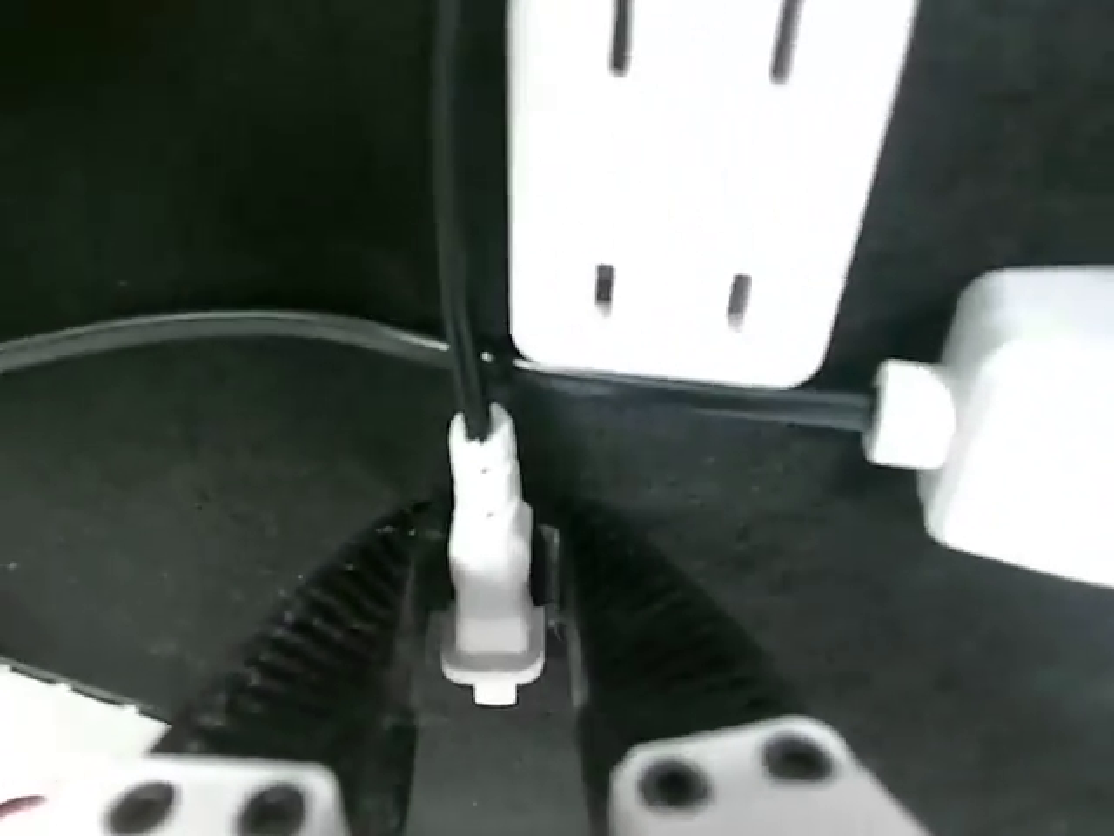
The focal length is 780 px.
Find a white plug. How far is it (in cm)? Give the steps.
Location: (1003, 427)
Edge pixels: (989, 274), (989, 556)
Apparent span = 556 - 274 = 282 px
Actual span ~ 3.0 cm
Depth = focal length * actual span / apparent span = 780 * 3.0 / 282 = 8.3 cm
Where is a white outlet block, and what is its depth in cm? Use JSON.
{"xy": [698, 138], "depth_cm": 7.6}
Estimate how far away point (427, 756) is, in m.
0.176
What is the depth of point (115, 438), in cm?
13.0
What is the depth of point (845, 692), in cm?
13.5
